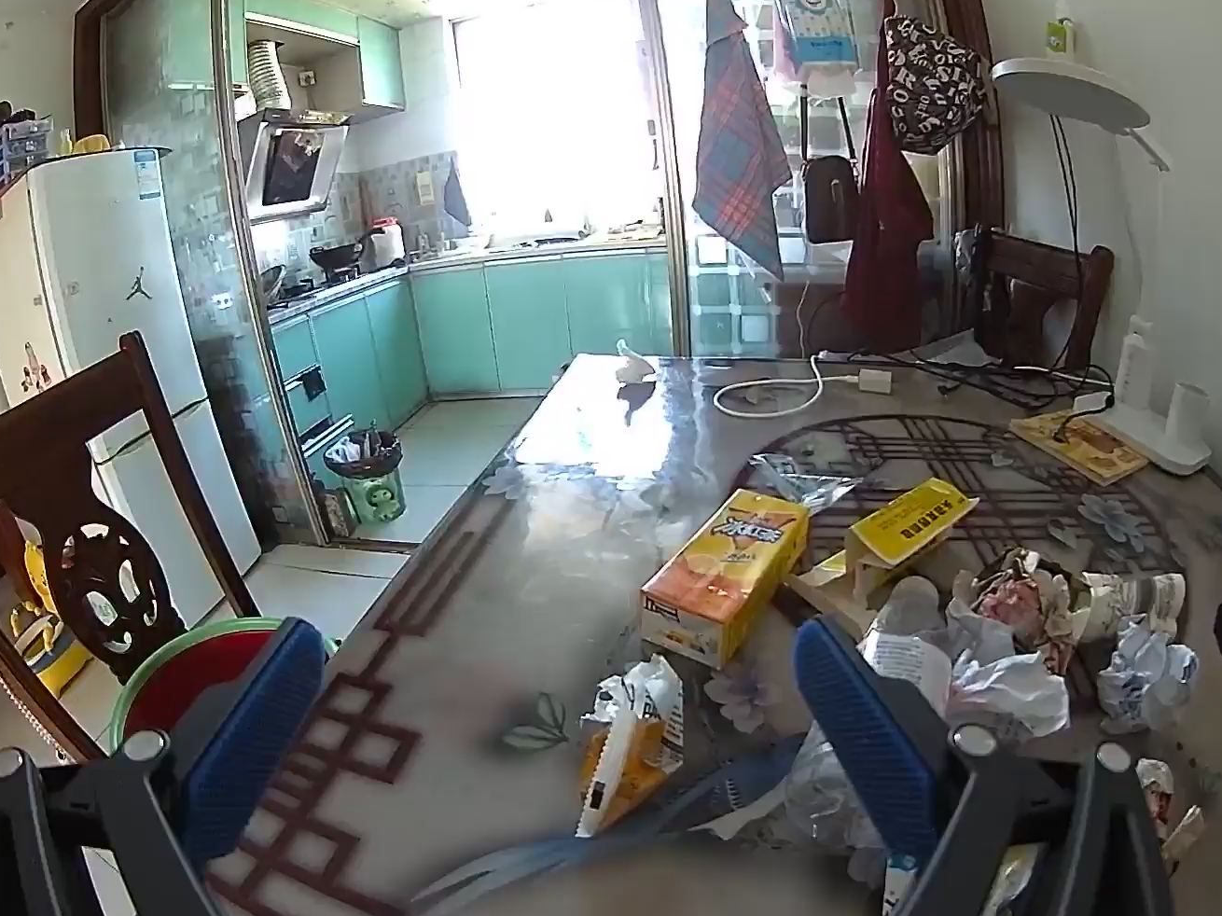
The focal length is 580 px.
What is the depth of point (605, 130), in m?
2.743
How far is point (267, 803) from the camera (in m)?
0.228
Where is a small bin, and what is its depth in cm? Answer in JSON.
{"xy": [374, 484], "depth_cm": 192.4}
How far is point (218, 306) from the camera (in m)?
1.593
